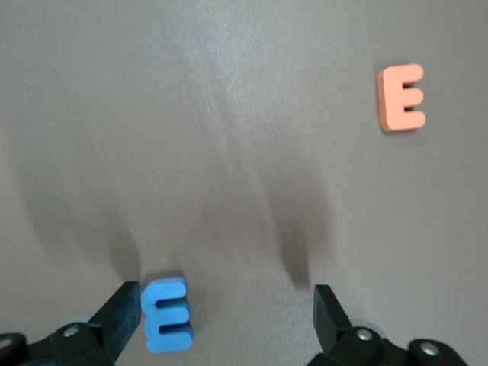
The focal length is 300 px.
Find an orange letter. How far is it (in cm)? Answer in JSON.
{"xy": [397, 98], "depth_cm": 14.9}
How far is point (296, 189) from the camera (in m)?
0.158
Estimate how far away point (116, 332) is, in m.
0.123
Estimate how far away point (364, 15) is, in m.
0.152
